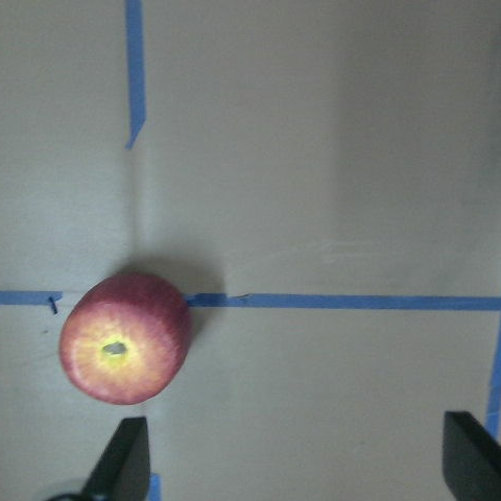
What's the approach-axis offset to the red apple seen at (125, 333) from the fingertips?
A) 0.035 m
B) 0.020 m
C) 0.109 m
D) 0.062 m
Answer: C) 0.109 m
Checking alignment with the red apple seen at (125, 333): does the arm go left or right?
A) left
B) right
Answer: A) left
